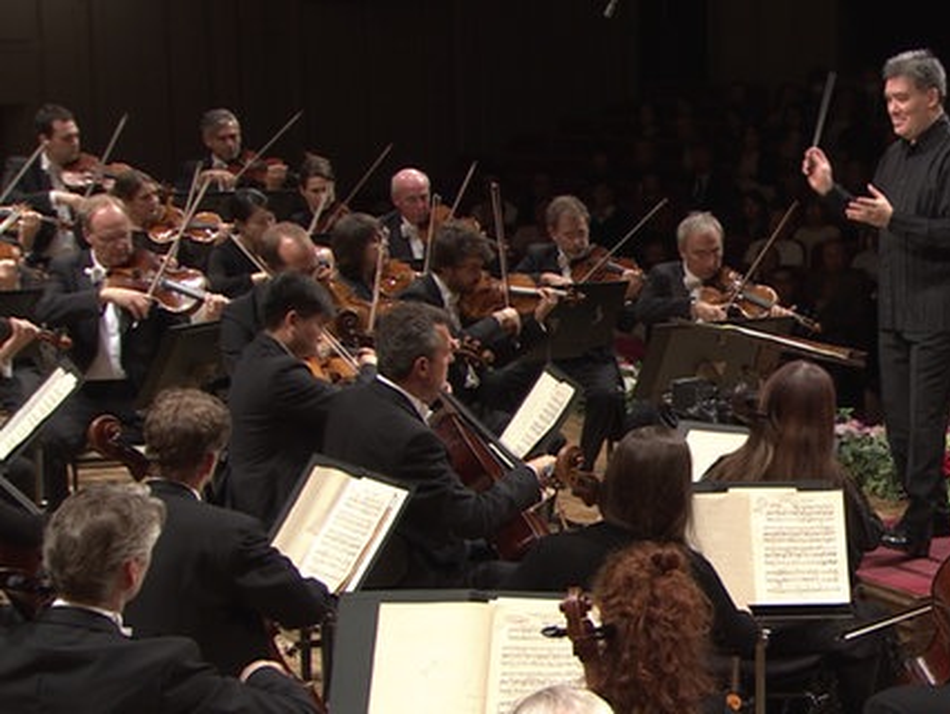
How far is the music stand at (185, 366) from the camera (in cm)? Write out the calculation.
Edge pixels: (219, 323), (140, 411)
Actual size ~ 40.6 cm
Size in pixels = sqrt((219 - 140)**2 + (411 - 323)**2) = 118 px
Focal length ~ 3650 px
Distance from the camera = focal length * actual size / size in pixels = 3650 * 40.6 / 118 = 1255.8 cm
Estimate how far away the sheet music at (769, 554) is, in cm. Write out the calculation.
Edge pixels: (691, 545), (847, 545)
Actual size ~ 36.9 cm
Size in pixels = 847 - 691 = 156 px
Distance from the camera = focal length * actual size / size in pixels = 3650 * 36.9 / 156 = 863.4 cm
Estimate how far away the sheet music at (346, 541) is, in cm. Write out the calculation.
Edge pixels: (388, 483), (328, 589)
Actual size ~ 28.3 cm
Size in pixels = sqrt((388 - 328)**2 + (589 - 483)**2) = 122 px
Distance from the camera = focal length * actual size / size in pixels = 3650 * 28.3 / 122 = 846.7 cm
